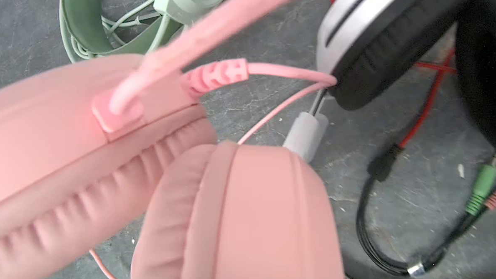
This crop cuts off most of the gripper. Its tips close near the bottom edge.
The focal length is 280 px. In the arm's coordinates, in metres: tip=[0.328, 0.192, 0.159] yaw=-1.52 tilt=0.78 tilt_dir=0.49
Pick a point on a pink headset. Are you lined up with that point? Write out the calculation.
Pink headset: pixel (90, 145)
Spot straight below the gripper: (333, 216)
Offset right in the image ≈ -0.028 m
Offset up in the image ≈ 0.036 m
Image right, in the arm's axes = (cos(yaw), sin(yaw)) = (cos(-1.52), sin(-1.52)) = (0.051, -0.999)
Image up, in the arm's axes = (-sin(yaw), cos(yaw)) = (0.999, 0.051)
Move = offset right · image right + offset up · image up = -0.028 · (0.051, -0.999) + 0.036 · (0.999, 0.051) = (0.035, 0.030) m
Goal = tip + move = (0.328, 0.192) + (0.035, 0.030) = (0.363, 0.222) m
Length of the move = √(0.035² + 0.030²) = 0.046 m
Lined up (within 0.02 m)? 0.046 ≥ 0.02, so no
